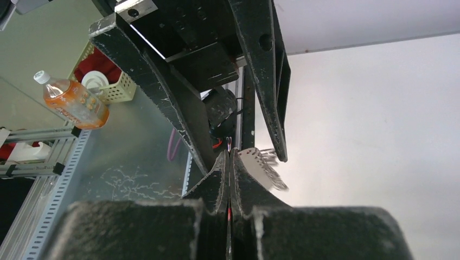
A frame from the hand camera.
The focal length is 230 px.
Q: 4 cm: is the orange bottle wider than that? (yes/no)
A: yes
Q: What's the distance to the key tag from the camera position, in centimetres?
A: 17.7
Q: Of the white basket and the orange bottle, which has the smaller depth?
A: orange bottle
